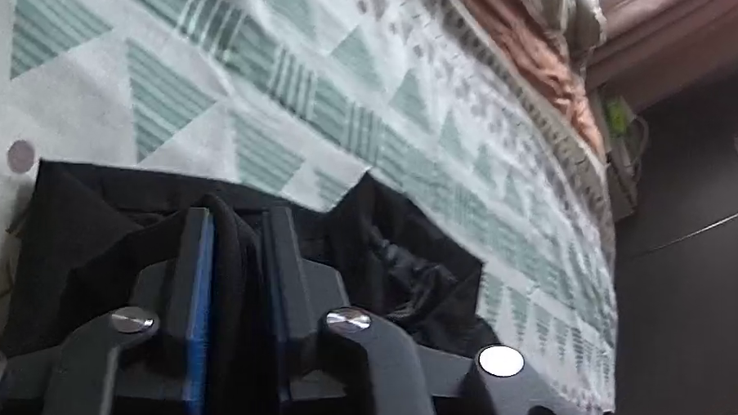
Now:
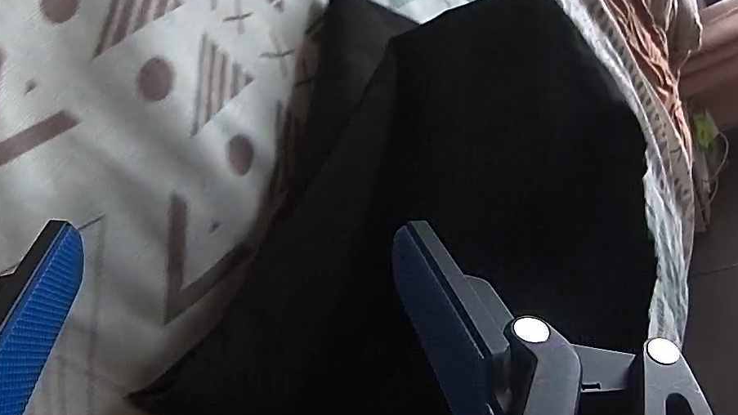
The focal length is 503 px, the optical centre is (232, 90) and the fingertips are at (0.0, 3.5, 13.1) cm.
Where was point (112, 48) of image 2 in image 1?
out of view
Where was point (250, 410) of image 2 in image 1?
out of view
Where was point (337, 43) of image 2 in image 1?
[41, 241]
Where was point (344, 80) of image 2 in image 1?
[43, 288]
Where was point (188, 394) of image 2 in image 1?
out of view
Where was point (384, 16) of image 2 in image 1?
[108, 190]
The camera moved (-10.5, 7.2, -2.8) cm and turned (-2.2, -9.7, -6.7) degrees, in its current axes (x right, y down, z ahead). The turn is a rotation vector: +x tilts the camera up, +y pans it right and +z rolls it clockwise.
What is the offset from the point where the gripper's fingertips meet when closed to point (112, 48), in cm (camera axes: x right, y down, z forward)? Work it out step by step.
Match in image 1: out of view, so can't triangulate
Depth ~ 17.3 cm
Right of the camera = (x - centre x) * depth / focal length = (112 - 232) * 17.3 / 503 = -4.1 cm
Down from the camera = (y - centre y) * depth / focal length = (48 - 90) * 17.3 / 503 = -1.4 cm
Offset = (right, down, depth) - fingertips = (-4.1, -1.4, 17.3) - (0.0, 3.5, 13.1) = (-4.1, -4.9, 4.2) cm
Between the fingers? no
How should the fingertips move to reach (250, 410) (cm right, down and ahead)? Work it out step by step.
Match in image 1: out of view, so can't triangulate
Depth ~ 14.5 cm
Right of the camera ~ 0.6 cm
Down from the camera ~ 10.8 cm
Offset = (right, down, depth) - fingertips = (0.6, 10.8, 14.5) - (0.0, 3.5, 13.1) = (0.6, 7.3, 1.4) cm
Between the fingers? no
